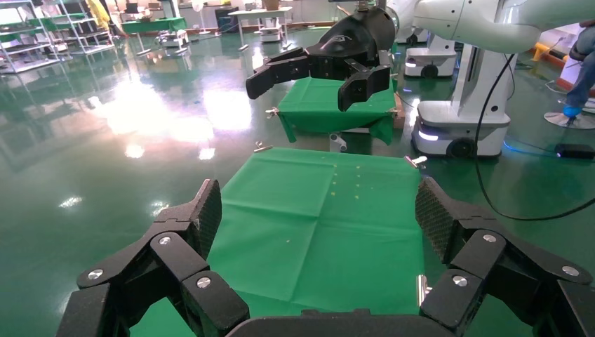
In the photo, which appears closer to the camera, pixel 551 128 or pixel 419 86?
pixel 551 128

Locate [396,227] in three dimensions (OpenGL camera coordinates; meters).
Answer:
(0.261, -0.145, -0.807)

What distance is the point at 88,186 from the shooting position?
6.934ft

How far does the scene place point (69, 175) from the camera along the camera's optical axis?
87.52 inches

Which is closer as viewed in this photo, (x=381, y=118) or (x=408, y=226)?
(x=408, y=226)

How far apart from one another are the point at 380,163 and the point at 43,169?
2.537 metres

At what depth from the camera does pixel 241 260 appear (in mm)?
711

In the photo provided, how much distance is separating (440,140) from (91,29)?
23.141 feet

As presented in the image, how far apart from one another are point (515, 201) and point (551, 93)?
92.43 inches

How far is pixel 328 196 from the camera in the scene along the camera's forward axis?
91.1cm

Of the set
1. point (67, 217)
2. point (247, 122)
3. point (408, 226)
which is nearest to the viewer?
point (408, 226)

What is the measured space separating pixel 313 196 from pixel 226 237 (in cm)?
28.1

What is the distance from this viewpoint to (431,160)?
7.233 feet

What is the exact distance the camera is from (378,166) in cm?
105.1

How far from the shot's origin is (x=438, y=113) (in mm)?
2231

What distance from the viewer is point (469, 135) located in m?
2.152

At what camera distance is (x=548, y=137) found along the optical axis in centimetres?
240.7

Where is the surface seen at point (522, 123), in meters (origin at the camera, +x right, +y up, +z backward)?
(1.947, 0.426, -2.628)

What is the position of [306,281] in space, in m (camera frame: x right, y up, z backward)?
(0.019, -0.239, -0.665)

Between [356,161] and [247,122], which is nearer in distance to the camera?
[356,161]

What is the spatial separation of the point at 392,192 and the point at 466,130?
5.098 ft

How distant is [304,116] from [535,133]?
210.0cm

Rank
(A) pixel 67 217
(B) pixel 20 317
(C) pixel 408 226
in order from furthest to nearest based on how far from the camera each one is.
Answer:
(A) pixel 67 217 → (B) pixel 20 317 → (C) pixel 408 226
